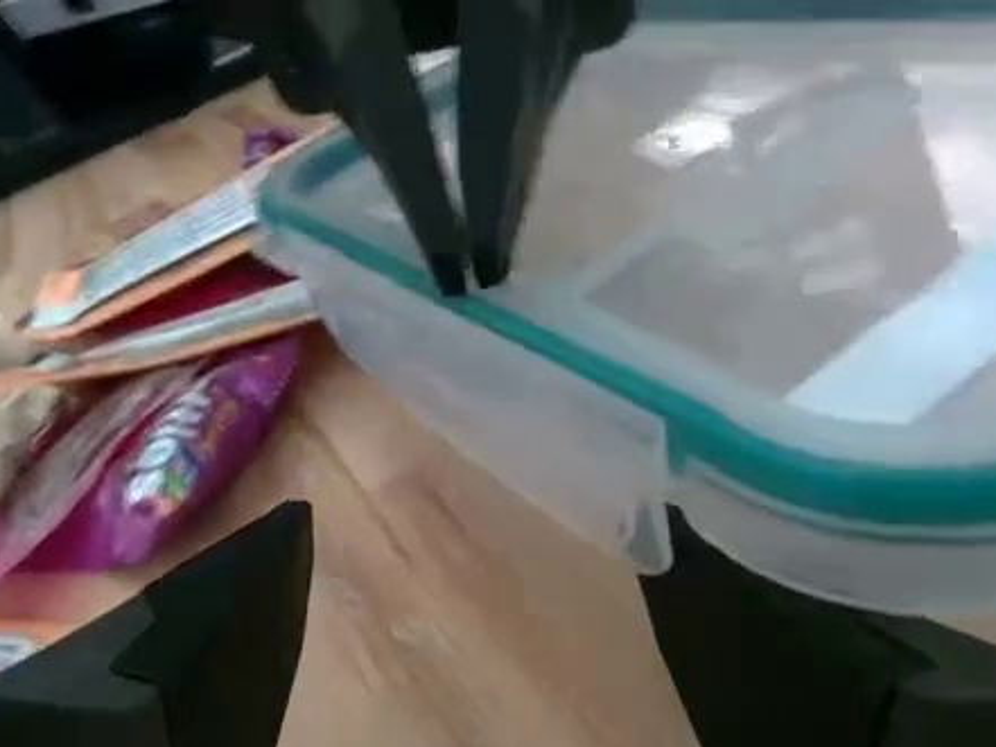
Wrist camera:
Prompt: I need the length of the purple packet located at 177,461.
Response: approx. 8.9cm

